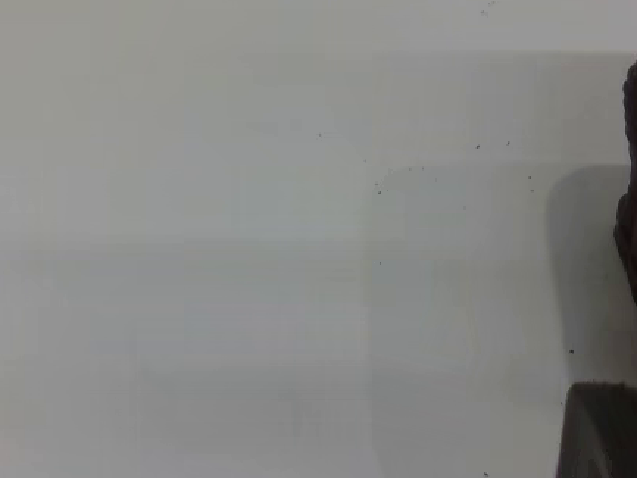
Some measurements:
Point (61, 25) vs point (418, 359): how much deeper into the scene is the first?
around 11.3 centimeters
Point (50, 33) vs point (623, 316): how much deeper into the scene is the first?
around 8.9 centimeters
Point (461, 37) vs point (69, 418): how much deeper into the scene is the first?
around 15.1 centimeters
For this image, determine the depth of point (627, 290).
around 48.1 centimeters
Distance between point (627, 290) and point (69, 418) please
around 29.1 centimeters
